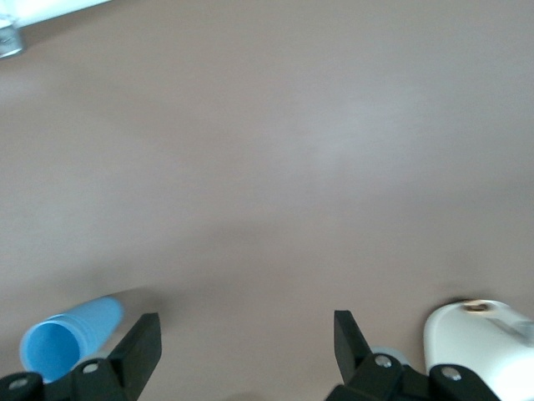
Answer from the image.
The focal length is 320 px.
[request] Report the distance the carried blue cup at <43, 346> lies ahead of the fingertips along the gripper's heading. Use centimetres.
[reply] about 25.6 centimetres
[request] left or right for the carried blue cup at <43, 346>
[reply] left
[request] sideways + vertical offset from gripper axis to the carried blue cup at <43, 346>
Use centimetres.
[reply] left by 29.3 centimetres and down by 16.7 centimetres
